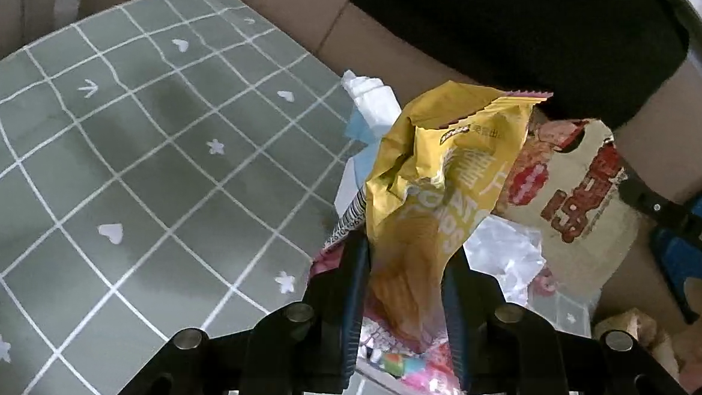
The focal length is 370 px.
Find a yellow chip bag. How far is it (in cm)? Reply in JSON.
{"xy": [435, 136], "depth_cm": 9.1}
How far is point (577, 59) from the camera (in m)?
0.30
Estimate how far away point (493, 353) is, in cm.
6.8
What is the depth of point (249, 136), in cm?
25.5
